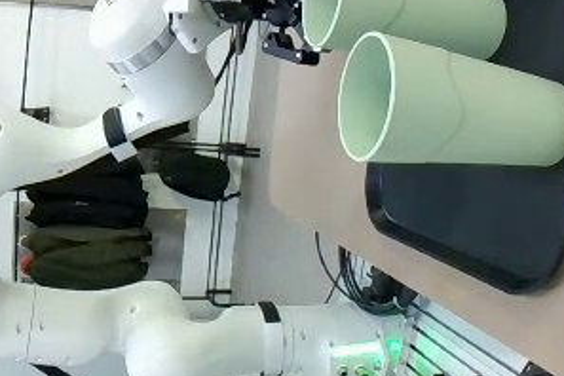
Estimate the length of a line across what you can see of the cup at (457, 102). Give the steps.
True span ≈ 7.2 cm
Edge pixels: (456, 162), (458, 56)
Span in the image = √((458 − 456)² + (162 − 56)²) = 106 px
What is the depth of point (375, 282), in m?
1.003
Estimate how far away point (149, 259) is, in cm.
423.7
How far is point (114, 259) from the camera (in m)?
4.031
